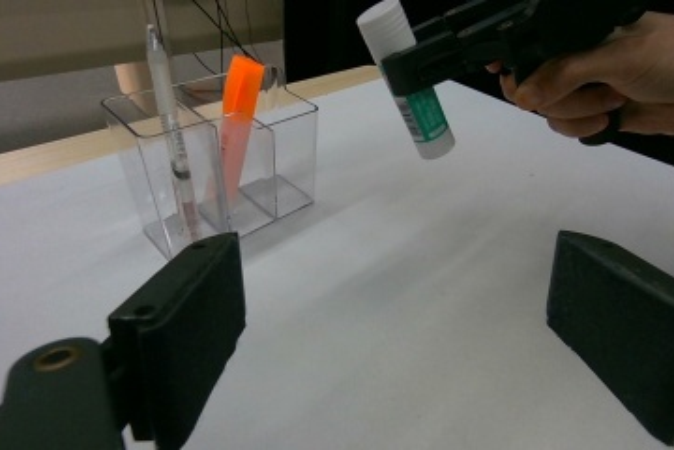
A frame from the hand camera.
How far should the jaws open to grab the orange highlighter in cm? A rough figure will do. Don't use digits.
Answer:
two centimetres
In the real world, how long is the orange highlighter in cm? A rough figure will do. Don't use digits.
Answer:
eight centimetres
